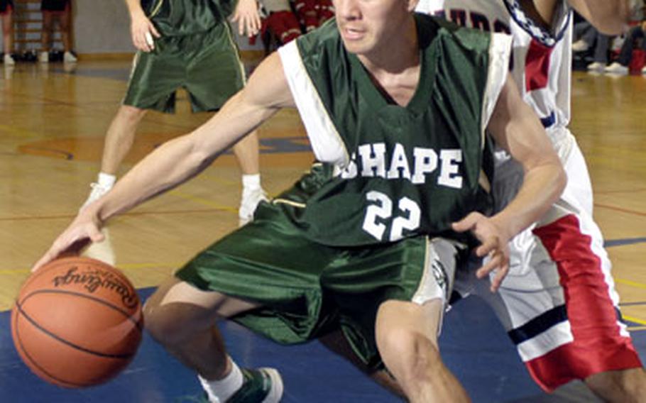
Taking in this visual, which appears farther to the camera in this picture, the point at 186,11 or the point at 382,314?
the point at 186,11

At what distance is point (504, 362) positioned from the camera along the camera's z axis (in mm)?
7670

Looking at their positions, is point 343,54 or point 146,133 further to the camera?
point 146,133

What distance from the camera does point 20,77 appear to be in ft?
94.8

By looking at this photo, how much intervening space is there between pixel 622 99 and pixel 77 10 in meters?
14.0

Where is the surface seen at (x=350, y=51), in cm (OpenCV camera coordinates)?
(7, -38, 578)

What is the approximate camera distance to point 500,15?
6516mm

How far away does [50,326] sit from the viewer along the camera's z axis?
18.6 ft

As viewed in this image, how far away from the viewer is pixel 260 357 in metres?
7.72

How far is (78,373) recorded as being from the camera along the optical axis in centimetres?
569

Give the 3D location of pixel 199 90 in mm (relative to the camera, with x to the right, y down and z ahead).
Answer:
(-663, -598, 12237)

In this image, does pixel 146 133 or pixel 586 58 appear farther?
pixel 586 58

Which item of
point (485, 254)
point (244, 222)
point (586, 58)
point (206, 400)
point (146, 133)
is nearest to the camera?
point (485, 254)

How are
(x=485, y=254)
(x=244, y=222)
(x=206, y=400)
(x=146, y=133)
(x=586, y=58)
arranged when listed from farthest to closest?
(x=586, y=58), (x=146, y=133), (x=244, y=222), (x=206, y=400), (x=485, y=254)

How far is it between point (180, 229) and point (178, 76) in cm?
129

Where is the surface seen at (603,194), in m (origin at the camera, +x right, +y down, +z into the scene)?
(1.64, -0.04, 13.32)

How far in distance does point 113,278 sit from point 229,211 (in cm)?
641

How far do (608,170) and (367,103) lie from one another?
9321 mm

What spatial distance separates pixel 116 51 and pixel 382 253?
103ft

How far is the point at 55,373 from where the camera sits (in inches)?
226

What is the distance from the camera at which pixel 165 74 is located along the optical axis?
40.1 ft

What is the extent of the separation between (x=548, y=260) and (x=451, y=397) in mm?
1186

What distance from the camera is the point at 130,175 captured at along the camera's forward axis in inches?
237
